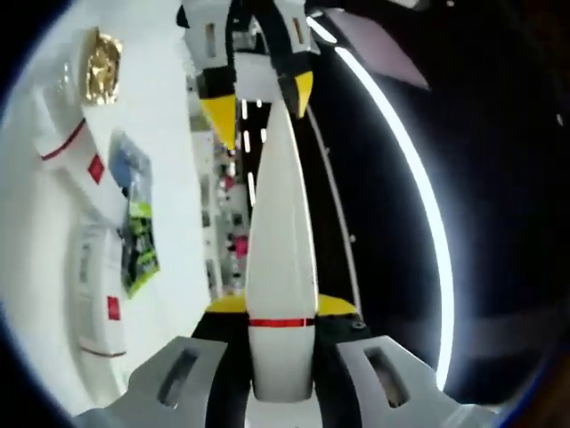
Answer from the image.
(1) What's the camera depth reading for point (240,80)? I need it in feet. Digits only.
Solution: 11.7
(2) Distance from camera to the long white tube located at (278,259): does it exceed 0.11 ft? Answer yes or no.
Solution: Yes
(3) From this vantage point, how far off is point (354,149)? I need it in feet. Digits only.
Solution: 9.0
